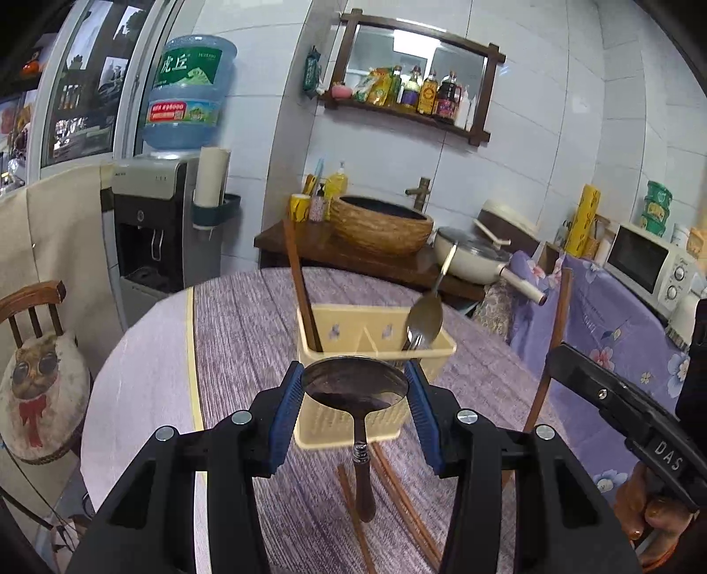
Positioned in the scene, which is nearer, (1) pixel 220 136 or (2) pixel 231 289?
(2) pixel 231 289

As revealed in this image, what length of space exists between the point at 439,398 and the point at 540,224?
1442 millimetres

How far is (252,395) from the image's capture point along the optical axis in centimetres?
31.7

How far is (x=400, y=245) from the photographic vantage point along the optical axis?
85.7 cm

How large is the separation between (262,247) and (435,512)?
83.6cm

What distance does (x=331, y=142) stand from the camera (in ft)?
3.52

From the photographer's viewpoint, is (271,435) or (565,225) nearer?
(271,435)

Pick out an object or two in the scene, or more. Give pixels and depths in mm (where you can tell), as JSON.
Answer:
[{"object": "cream perforated plastic utensil basket", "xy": [435, 349]}, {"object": "round metal spoon bowl", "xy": [354, 384], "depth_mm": 111}]

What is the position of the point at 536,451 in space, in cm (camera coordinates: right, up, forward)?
(5.1, -4.4, 5.4)

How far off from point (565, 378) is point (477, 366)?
15.74 inches

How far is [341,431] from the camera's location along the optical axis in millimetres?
269

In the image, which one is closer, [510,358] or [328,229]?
[510,358]

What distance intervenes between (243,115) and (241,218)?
14.51 inches

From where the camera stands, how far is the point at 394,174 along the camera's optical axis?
1.11 m

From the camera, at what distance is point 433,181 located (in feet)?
3.64

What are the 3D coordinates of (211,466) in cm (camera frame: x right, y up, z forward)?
(-3.6, -4.3, 5.2)

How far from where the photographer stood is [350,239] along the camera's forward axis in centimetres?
87.7

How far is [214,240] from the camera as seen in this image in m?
0.85
